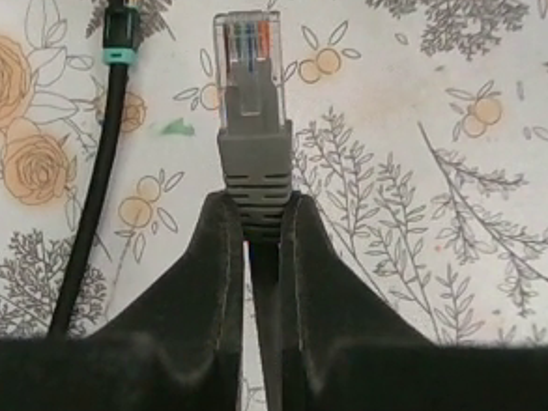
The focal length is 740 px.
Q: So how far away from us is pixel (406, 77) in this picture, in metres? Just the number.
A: 0.269
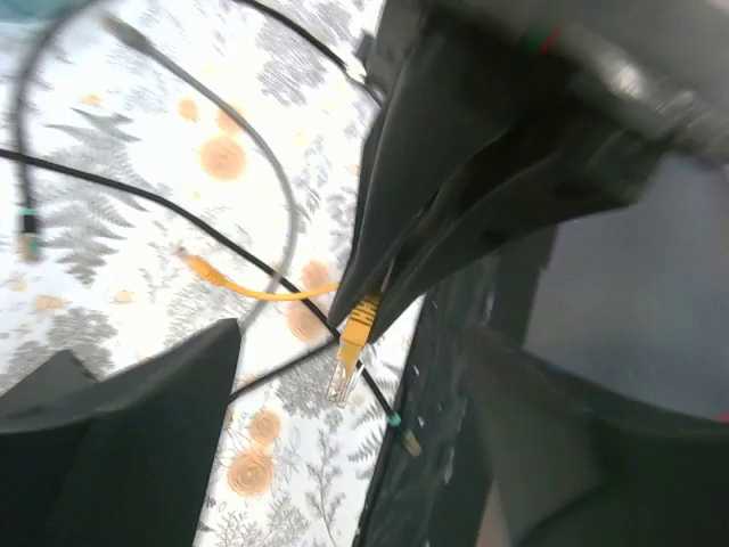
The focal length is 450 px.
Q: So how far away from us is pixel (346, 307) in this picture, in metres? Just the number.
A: 0.164
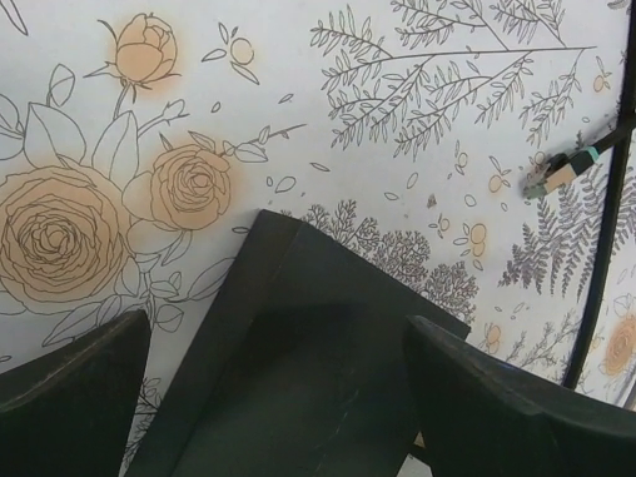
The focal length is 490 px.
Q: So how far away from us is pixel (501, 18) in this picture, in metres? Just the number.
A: 0.214
